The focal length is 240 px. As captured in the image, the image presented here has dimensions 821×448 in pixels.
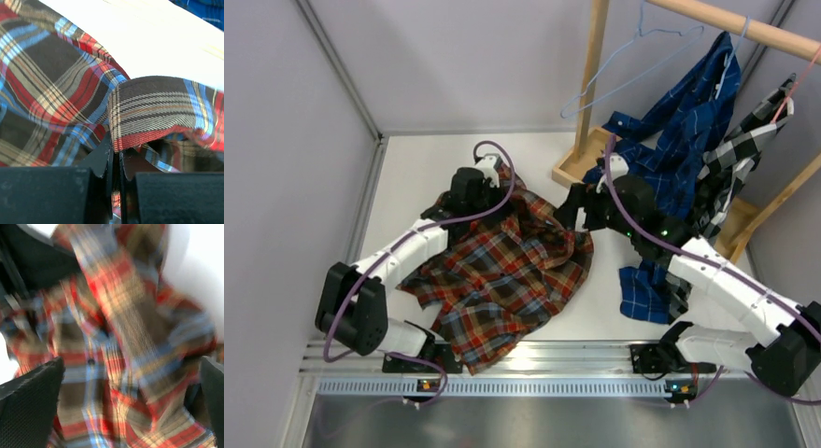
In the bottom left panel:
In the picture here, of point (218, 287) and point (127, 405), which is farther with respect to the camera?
point (218, 287)

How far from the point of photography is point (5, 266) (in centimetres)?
22.5

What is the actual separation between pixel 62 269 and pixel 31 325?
265 mm

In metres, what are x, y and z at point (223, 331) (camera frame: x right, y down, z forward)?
(0.156, -0.006, 0.323)

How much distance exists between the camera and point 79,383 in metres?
0.397

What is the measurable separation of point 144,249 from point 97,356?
191 mm

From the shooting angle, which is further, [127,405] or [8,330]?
[8,330]

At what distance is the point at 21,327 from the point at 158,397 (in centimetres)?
35.0

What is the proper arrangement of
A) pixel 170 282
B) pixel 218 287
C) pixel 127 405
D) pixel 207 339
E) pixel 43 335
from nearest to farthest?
pixel 207 339 → pixel 127 405 → pixel 218 287 → pixel 170 282 → pixel 43 335

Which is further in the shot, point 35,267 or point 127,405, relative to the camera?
point 127,405

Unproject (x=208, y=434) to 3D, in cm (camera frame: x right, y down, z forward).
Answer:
(11.2, 11.5, 27.3)

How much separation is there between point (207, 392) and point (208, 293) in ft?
0.807

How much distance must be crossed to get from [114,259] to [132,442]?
22.2 cm

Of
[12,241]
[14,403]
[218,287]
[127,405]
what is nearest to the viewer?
[14,403]

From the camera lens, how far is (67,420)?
0.378 metres

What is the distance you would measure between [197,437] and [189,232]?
0.299m

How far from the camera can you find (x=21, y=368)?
48.5 cm

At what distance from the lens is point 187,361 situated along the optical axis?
258 millimetres

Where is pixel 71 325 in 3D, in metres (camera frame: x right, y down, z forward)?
(-0.074, -0.019, 0.459)

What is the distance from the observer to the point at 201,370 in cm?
14.3

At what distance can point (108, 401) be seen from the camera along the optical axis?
1.191ft

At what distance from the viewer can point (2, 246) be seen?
217 millimetres

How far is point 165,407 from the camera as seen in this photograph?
243mm
